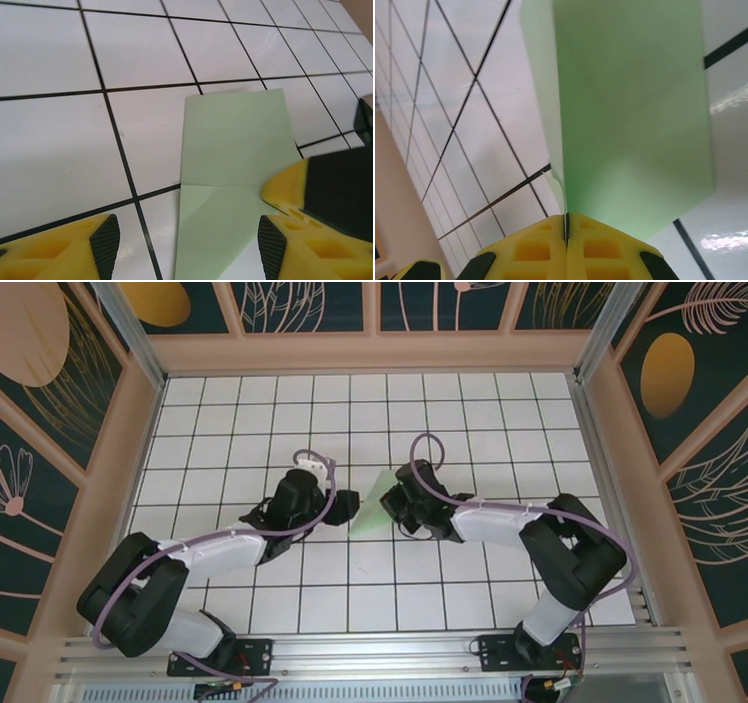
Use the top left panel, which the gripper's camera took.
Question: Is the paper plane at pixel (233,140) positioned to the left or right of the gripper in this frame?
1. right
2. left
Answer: 1.

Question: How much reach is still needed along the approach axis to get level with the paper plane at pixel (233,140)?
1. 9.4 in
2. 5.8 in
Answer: 2.

